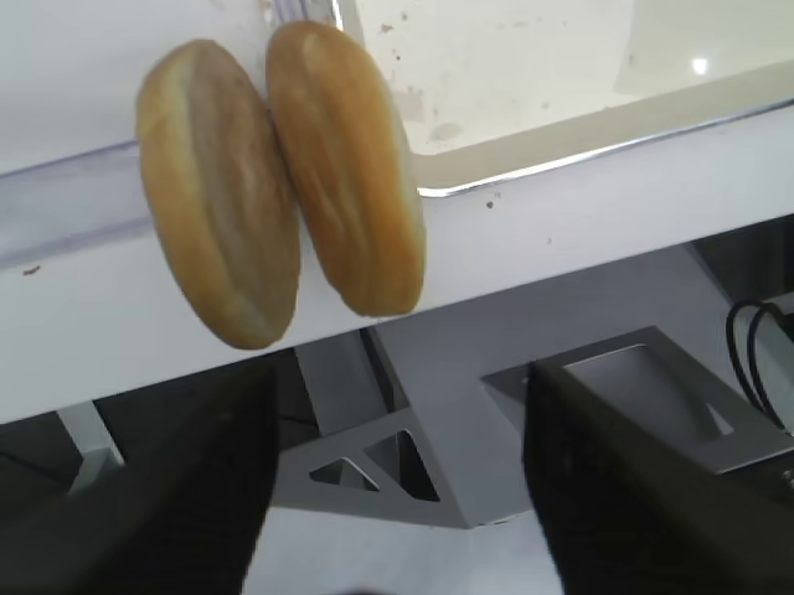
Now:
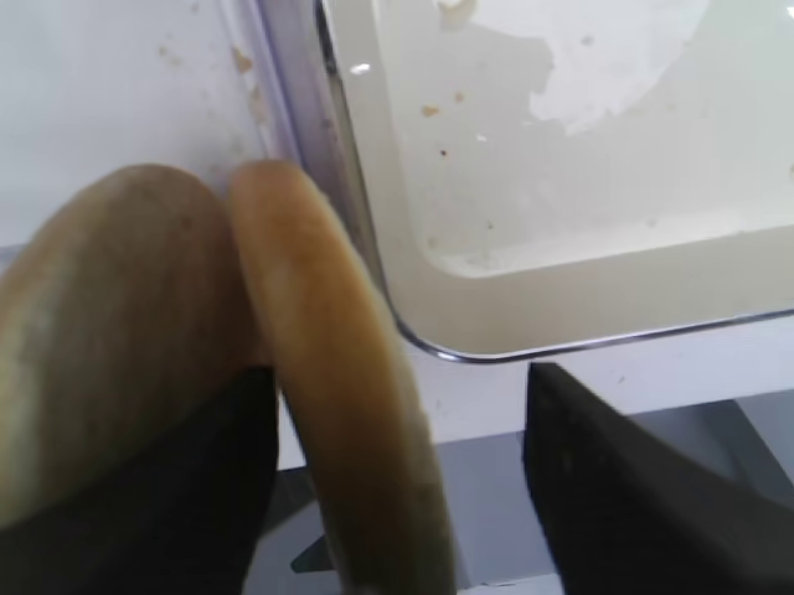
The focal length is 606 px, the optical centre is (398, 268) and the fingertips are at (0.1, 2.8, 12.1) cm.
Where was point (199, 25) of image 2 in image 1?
out of view
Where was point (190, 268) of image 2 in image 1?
[243, 110]
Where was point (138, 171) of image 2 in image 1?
[205, 43]
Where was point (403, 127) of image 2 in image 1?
[371, 40]
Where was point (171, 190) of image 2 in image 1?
[225, 60]
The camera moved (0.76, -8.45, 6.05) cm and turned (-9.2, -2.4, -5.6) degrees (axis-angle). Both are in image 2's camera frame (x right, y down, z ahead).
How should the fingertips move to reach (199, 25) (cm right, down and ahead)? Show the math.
Same point in image 1: out of view, so can't triangulate
Estimated depth ≈ 13.3 cm
Right of the camera = (x − centre x) × depth / focal length = (199 − 398) × 13.3 / 606 = -4.4 cm
Down from the camera = (y − centre y) × depth / focal length = (25 − 268) × 13.3 / 606 = -5.3 cm
From the fingertips = (right, down, depth) − fingertips = (-4.4, -5.3, 13.3) − (0.1, 2.8, 12.1) = (-4.5, -8.1, 1.2) cm
Between the fingers? no
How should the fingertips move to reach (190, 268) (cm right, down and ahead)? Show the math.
Same point in image 1: (243, 110)
Lens distortion: small
Corrected for the turn = (243, 110) rotated by (9.2, 2.4, 5.6) degrees = (283, -11)
Parallax in y = -11 − 268 = -279 px
Pixels from centre = -11 − 268 = -279 px
Depth = (focal length × move down − pixels from centre × move ahead) / parallax = (606 × (-8.45) − (-279) × 6.05) / (-279) = (-5120.7 − (-1687.95)) / (-279) = -3432.75 / (-279) = 12.3 cm
Right of the camera = (x − centre x) × depth / focal length = (190 − 398) × 12.3 / 606 = -4.2 cm
Down from the camera = (y − centre y) × depth / focal length = (268 − 268) × 12.3 / 606 = 0.0 cm
From the fingertips = (right, down, depth) − fingertips = (-4.2, 0.0, 12.3) − (0.1, 2.8, 12.1) = (-4.3, -2.8, 0.2) cm
Between the fingers? no
